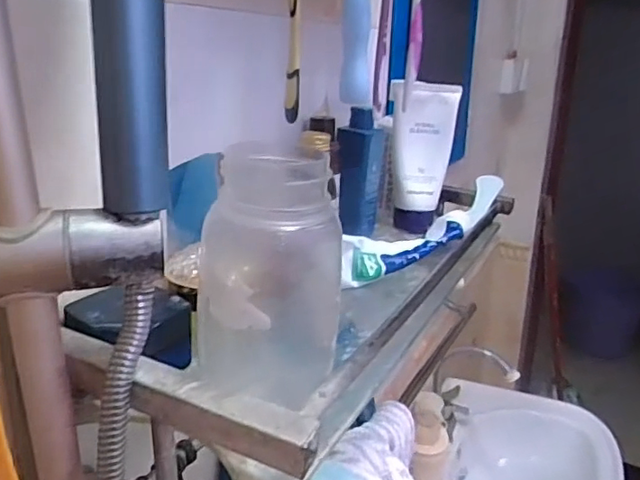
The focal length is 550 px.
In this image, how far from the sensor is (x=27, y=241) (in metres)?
0.251

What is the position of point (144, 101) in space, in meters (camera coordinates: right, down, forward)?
(-0.084, -0.066, 0.261)

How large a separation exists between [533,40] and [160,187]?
133.8 centimetres

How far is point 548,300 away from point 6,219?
178.3cm

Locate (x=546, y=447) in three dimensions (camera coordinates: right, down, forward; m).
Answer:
(0.438, 0.400, 1.095)

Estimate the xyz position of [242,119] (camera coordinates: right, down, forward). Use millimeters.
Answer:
(-68, -107, 486)

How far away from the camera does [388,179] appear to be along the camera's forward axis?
2.175ft

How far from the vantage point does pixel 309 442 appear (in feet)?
0.837

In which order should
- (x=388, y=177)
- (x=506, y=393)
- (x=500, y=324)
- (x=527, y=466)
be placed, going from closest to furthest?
(x=388, y=177) < (x=527, y=466) < (x=506, y=393) < (x=500, y=324)

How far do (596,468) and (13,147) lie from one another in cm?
110.9

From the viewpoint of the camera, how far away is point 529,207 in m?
1.568

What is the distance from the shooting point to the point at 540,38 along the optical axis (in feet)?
4.435

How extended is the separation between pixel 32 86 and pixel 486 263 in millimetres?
1524

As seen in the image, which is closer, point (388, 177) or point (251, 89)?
point (251, 89)

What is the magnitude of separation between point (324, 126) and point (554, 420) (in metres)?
0.888

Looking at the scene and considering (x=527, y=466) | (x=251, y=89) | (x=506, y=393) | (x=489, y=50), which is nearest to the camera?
(x=251, y=89)

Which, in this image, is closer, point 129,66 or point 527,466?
point 129,66

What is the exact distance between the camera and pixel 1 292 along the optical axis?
0.833 ft

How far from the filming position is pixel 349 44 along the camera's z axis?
430mm

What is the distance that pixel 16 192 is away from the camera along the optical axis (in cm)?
25.0

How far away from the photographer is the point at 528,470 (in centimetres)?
109.1

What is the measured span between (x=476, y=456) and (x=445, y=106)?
2.707ft

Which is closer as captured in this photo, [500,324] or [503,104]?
[503,104]
